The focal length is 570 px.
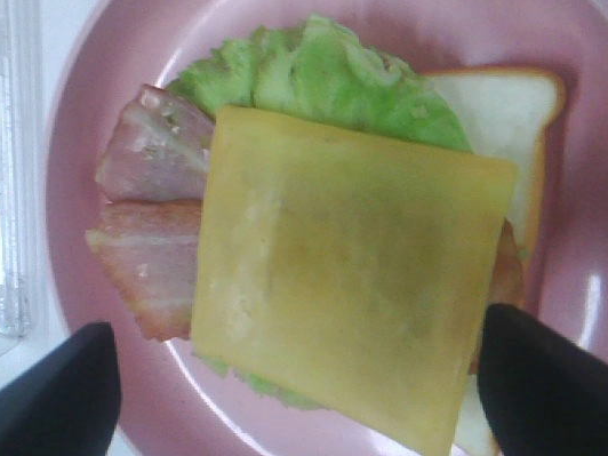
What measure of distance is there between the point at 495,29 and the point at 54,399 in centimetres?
13.9

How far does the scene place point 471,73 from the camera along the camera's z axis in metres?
0.144

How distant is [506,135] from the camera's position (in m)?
0.142

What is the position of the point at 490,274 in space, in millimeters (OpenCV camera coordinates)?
(44, 11, 137)

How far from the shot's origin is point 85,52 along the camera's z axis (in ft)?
0.599

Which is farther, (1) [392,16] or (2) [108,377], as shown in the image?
(1) [392,16]

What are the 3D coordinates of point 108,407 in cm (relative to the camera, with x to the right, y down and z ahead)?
(-3.9, 3.5, 11.4)

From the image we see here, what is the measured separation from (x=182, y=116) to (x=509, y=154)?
96 mm

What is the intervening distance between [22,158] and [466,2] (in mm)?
194

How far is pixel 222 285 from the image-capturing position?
0.175 m

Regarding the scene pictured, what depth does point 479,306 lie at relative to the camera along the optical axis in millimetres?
140

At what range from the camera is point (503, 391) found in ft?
0.364

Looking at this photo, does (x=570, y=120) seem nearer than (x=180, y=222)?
Yes

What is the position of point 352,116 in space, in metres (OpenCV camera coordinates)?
(0.013, -0.030, 0.152)

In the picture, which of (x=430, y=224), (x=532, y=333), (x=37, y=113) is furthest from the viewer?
(x=37, y=113)

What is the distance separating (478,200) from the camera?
13.9 centimetres

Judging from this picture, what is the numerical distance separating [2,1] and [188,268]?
0.148m

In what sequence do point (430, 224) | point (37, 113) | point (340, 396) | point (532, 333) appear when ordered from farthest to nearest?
point (37, 113) → point (340, 396) → point (430, 224) → point (532, 333)

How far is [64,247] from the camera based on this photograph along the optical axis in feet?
0.692

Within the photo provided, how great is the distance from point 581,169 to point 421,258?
0.053 m

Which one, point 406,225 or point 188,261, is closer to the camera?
point 406,225

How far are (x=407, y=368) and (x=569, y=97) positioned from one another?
83mm

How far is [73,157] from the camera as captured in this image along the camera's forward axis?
0.204m
